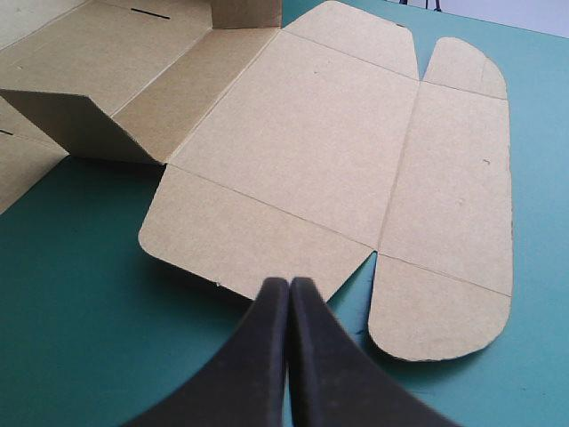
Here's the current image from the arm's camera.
Prompt: Is the spot at pixel (352, 230) nearer the camera than the spot at pixel (308, 165) is? Write 1 for yes and 0 for no.
Response: 1

Prompt: Measure how far the spot at pixel (335, 151) and the spot at pixel (44, 27) are from each other.
Response: approx. 404mm

Prompt: Find the distance between the spot at pixel (335, 151) and the camera.
Response: approx. 418mm

Prompt: how far away is the spot at pixel (390, 26) from the spot at pixel (124, 231)
Response: approx. 474mm

Prompt: What's the camera depth reading for the spot at pixel (390, 26)?
Response: approx. 621mm

Prompt: Say how far the spot at pixel (352, 230) is from the spot at pixel (308, 165).
Response: approx. 84mm

